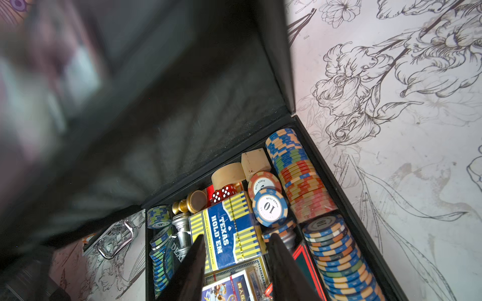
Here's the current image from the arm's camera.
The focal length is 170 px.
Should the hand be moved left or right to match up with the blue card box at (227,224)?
Left.

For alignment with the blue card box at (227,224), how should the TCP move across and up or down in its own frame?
12mm left, 78mm down.

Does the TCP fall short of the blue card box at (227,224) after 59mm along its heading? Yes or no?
Yes.

